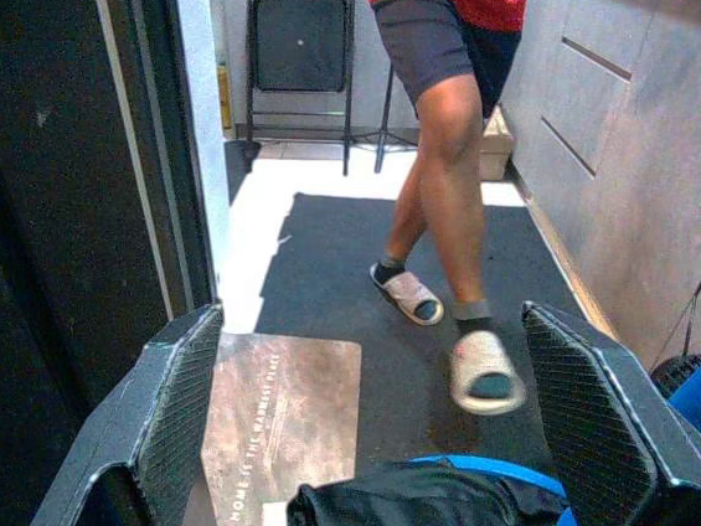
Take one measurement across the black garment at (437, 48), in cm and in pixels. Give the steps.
Physical span ≈ 17.4 cm
Edges: (410, 98), (457, 12)
Span in the image = sqrt((457 - 410)^2 + (98 - 12)^2) = 98 px
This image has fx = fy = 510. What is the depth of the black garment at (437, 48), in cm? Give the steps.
Distance = focal length * physical span / span in the image = 510 * 17.4 / 98 = 90.6 cm
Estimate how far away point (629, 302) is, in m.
1.08
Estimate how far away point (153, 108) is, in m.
0.90
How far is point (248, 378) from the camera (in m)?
1.09
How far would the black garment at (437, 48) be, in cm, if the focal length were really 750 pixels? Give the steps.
Distance = focal length * physical span / span in the image = 750 * 17.4 / 98 = 133.2 cm
